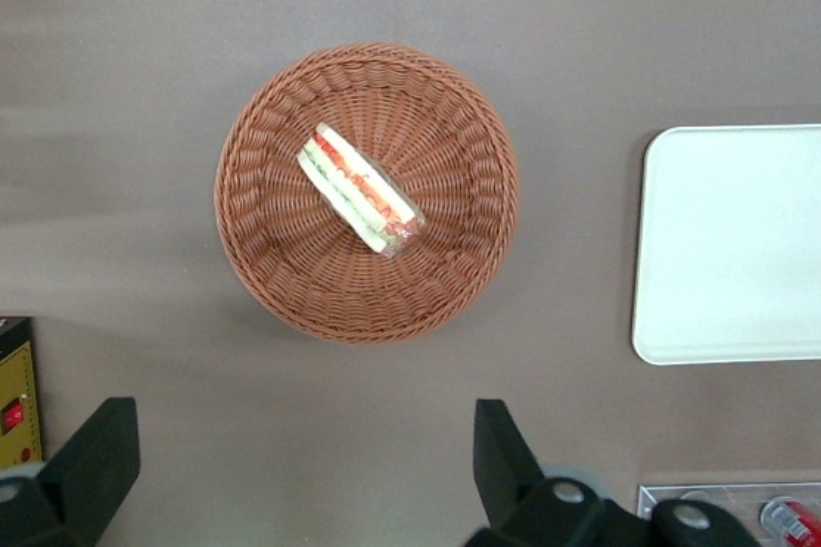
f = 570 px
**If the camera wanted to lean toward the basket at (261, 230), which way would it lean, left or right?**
Left.

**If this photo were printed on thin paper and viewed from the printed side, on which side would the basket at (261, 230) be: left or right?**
Left.

